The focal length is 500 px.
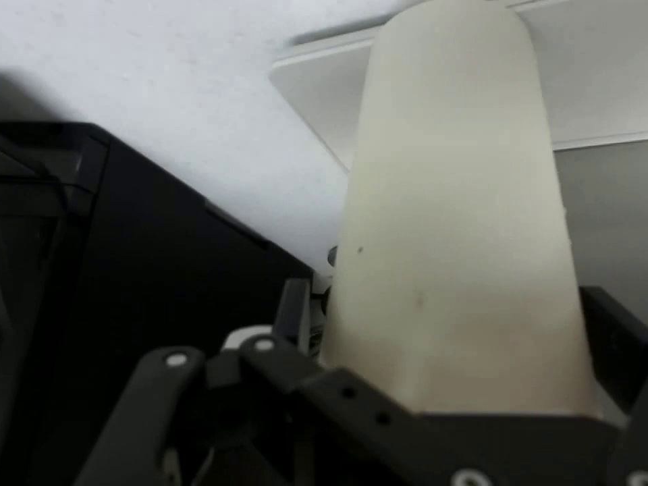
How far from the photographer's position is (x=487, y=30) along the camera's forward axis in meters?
0.158

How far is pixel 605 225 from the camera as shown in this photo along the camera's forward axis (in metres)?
0.221

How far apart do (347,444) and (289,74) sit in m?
0.160

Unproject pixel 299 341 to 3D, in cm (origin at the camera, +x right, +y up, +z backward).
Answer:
(-0.6, -2.6, -12.9)

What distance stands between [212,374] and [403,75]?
0.351 feet

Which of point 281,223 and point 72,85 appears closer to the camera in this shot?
point 72,85

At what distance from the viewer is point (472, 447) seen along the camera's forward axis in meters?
0.084

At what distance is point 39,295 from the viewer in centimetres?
27.0

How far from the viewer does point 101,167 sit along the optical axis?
0.302m

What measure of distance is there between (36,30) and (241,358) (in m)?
0.200

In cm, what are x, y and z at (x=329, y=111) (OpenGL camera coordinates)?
(0.2, 5.9, -22.3)

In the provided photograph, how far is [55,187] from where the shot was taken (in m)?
0.289

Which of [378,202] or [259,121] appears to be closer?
[378,202]

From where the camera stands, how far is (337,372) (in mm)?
98

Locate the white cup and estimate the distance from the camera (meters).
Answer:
(455, 169), 0.135 meters

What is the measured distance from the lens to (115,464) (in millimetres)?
81

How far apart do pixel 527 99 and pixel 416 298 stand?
0.075 meters

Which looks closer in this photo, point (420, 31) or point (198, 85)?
point (420, 31)
